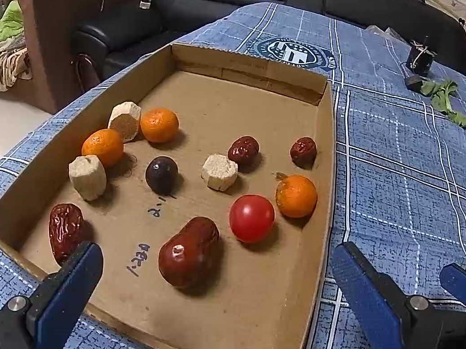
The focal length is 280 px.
To slide the red tomato located at column 251, row 218 away from the dark plum, which way do I push it, left or right, from the camera's view?
=> right
Using pixel coordinates with the origin at the top-left corner, does the red tomato located at column 251, row 218 have a larger x value than the dark plum?
=> yes
